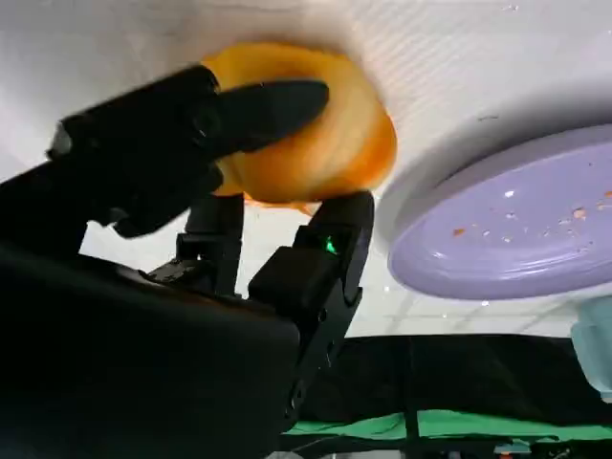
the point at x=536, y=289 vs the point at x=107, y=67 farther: point at x=536, y=289
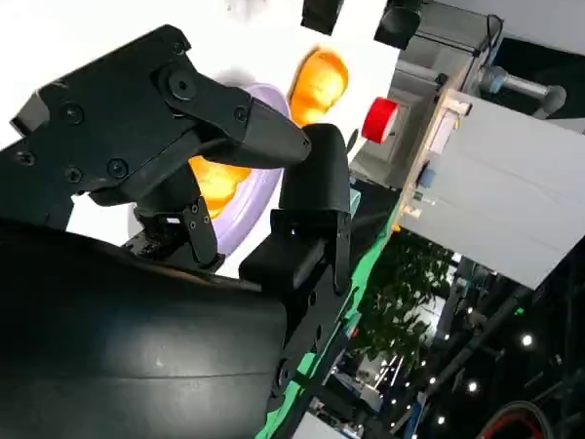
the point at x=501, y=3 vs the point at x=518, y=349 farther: point at x=518, y=349
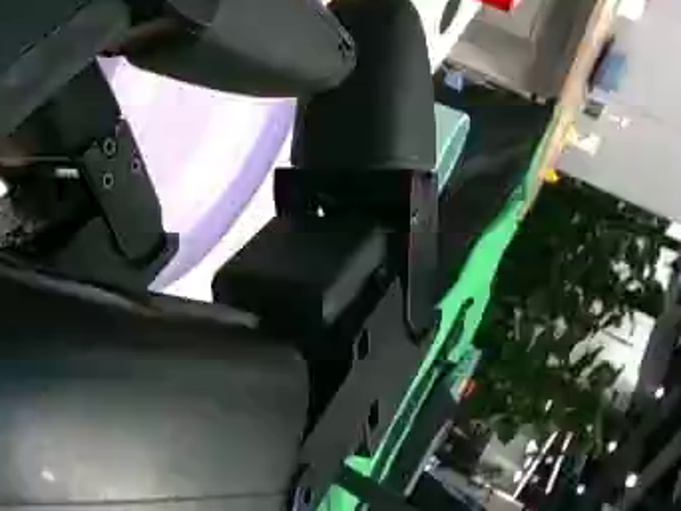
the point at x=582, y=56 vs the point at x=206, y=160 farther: point at x=582, y=56
